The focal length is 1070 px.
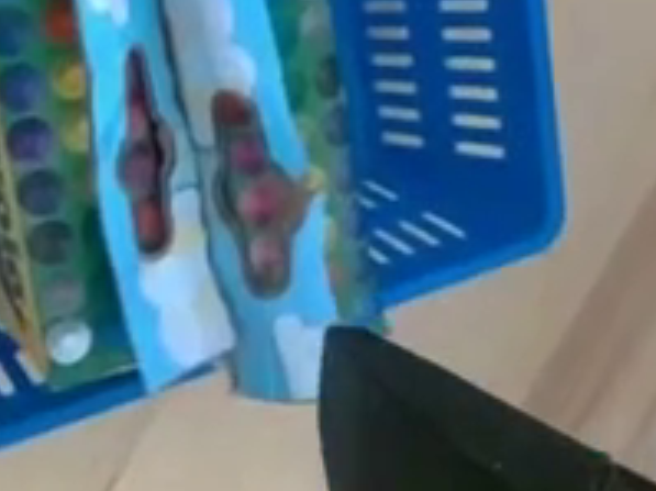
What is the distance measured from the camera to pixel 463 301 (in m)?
0.331

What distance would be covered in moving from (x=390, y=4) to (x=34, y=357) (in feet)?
0.464

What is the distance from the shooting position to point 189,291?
167 mm

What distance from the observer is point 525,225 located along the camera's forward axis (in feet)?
0.839

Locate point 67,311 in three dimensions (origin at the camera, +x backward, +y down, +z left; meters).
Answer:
(-0.161, 0.010, 0.040)

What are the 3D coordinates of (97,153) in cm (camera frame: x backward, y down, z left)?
(-15.2, -1.3, 3.3)

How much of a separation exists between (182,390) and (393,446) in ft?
0.668

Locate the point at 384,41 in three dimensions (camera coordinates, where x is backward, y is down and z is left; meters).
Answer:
(-0.276, -0.051, -0.013)

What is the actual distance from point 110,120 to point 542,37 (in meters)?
0.124

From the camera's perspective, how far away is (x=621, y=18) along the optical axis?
1.104 feet

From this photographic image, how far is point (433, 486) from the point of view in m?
0.085

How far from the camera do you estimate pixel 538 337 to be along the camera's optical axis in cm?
35.0

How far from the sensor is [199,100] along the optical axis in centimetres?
15.9

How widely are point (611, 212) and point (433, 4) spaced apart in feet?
0.392

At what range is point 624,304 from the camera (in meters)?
0.364

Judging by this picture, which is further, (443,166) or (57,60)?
(443,166)

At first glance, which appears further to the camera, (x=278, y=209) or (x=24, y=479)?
(x=24, y=479)

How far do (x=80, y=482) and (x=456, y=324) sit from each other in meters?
0.120

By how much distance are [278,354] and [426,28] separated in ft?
0.392

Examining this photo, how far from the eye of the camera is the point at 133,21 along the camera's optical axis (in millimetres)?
152
